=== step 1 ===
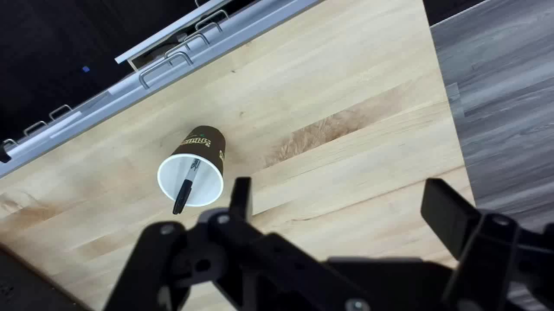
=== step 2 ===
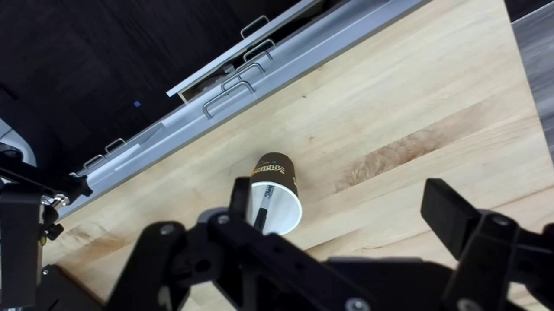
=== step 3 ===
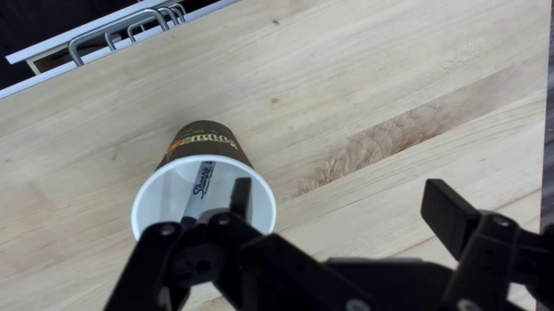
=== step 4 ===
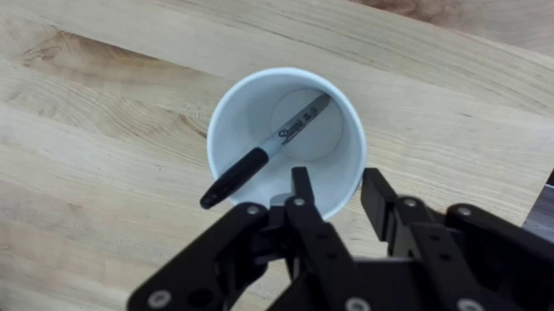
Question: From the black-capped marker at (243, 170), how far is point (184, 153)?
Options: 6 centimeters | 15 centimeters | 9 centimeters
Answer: 15 centimeters

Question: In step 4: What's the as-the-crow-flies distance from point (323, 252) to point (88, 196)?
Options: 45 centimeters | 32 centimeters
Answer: 32 centimeters

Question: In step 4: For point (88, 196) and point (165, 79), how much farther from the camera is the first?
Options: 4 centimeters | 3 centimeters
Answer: 4 centimeters

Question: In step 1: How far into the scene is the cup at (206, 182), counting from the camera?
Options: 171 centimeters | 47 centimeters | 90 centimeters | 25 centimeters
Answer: 47 centimeters

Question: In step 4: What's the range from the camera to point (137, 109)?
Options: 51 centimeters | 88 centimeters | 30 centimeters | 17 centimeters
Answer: 30 centimeters

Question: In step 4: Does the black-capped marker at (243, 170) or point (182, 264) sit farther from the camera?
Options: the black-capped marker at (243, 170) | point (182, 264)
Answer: the black-capped marker at (243, 170)

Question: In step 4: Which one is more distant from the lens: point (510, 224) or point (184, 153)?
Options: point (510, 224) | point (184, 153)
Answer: point (184, 153)

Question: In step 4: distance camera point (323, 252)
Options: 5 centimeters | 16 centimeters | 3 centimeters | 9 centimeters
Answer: 9 centimeters

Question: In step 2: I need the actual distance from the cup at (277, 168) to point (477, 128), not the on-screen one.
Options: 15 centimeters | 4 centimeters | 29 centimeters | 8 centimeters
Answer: 29 centimeters

